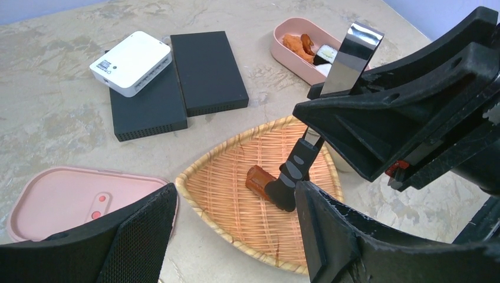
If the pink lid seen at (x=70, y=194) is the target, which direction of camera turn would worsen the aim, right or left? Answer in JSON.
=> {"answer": "right"}
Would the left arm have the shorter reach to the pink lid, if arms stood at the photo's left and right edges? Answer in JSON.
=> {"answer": "yes"}
